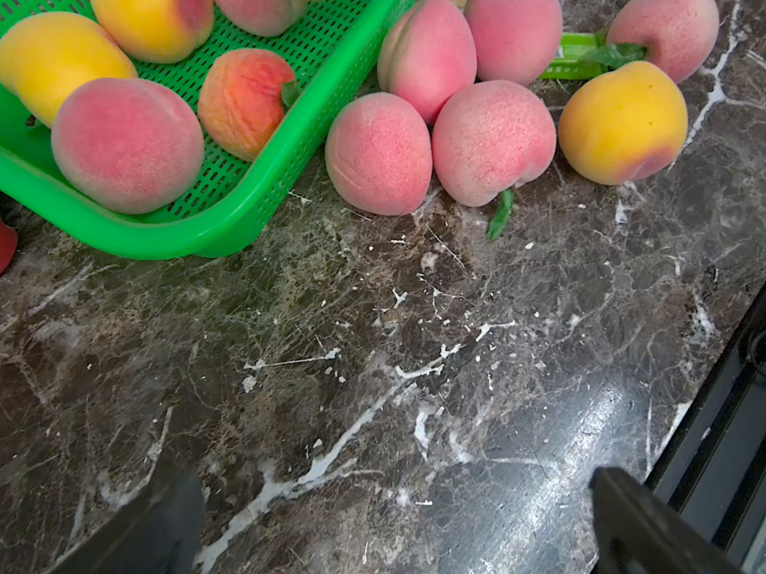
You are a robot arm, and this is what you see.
> Measured only along the gripper's pointing direction, how far away from the fingertips is the orange-red peach at (238, 108)?
21.6 centimetres
> How far do I shift left or right to line up with the orange-red peach at (238, 108)?
left: 10.2 centimetres
> What's the remaining forward stroke to the pink fuzzy peach at (496, 126)?
20.5 centimetres
> What is the two-direction offset between the gripper axis and the pink fuzzy peach at (496, 126)?
right: 6.6 centimetres, up: 3.9 centimetres
